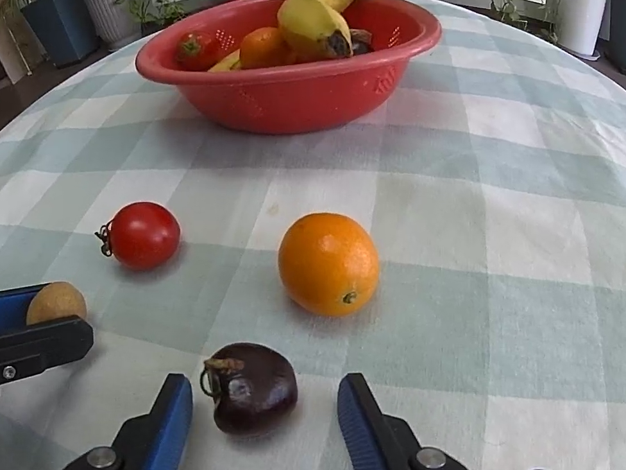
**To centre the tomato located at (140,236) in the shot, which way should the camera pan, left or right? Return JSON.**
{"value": "left"}

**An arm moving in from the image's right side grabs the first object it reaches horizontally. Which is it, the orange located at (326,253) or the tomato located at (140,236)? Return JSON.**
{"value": "the orange"}

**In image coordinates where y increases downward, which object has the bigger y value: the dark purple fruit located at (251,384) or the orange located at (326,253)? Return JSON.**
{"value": "the dark purple fruit"}

